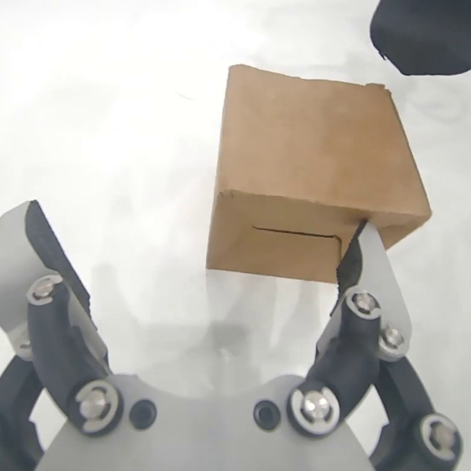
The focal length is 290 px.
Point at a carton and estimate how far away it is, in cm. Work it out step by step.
Pixel: (318, 158)
Edges: (217, 166), (425, 191)
Size in the image = sqrt((425 - 217)^2 + (191 - 166)^2) = 209 px
True size ≈ 8.0 cm
Depth = focal length * true size / size in the image = 290 * 8.0 / 209 = 11.1 cm
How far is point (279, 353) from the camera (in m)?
0.149
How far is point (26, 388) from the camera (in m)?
0.075
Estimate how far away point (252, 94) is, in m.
0.131
